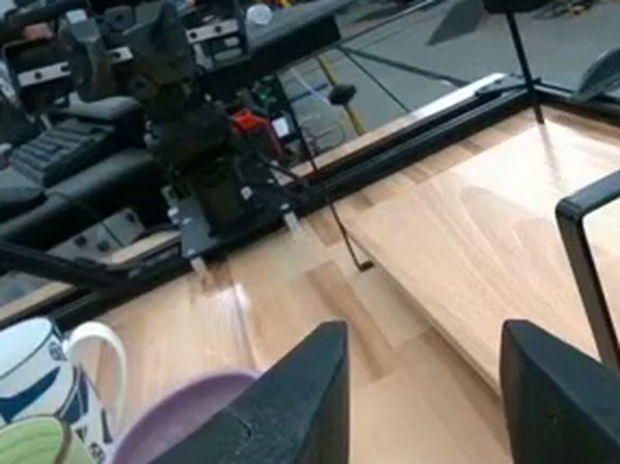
<question>The spot at pixel (554, 3) farther than the spot at pixel (20, 346) by?</question>
<answer>roughly 400.4 cm</answer>
<question>Camera-to-spot at pixel (165, 173) range?</question>
<answer>roughly 74.2 cm</answer>
<question>What is the depth value of the spot at pixel (115, 130)?</question>
<answer>roughly 112.1 cm</answer>
<question>What depth does the camera see the spot at pixel (63, 268) at?</question>
<answer>roughly 73.3 cm</answer>
<question>I'm trying to figure out how much farther back the spot at pixel (199, 242) is than the spot at pixel (476, 173). Any idea?</question>
<answer>roughly 18.4 cm</answer>
<question>Report the point-to-point distance between the spot at pixel (115, 130) and the spot at pixel (165, 173).</question>
<answer>roughly 41.9 cm</answer>
<question>If you measured straight from the spot at pixel (554, 3) to the spot at pixel (20, 346) with a ruler, what would you get?</question>
<answer>roughly 464.7 cm</answer>
